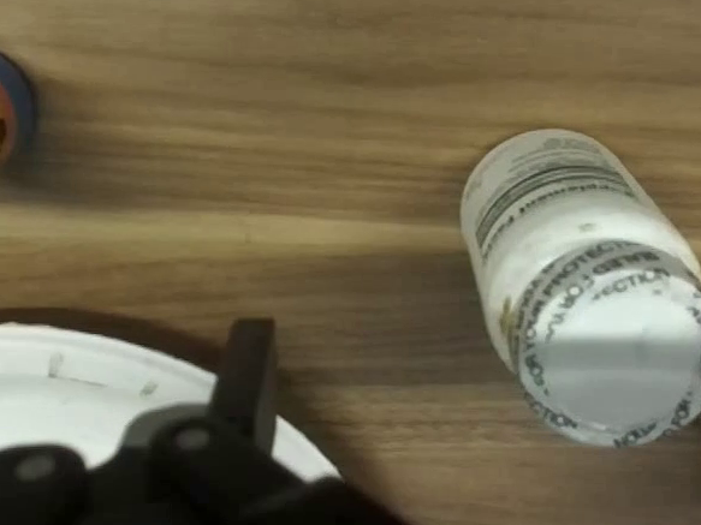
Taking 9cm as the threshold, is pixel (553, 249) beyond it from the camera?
yep
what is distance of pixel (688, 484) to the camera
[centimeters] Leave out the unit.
28
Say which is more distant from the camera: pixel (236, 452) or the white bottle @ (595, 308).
white bottle @ (595, 308)
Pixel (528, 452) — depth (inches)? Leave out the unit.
11
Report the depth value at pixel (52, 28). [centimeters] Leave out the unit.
23
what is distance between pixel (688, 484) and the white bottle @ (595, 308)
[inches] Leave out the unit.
6
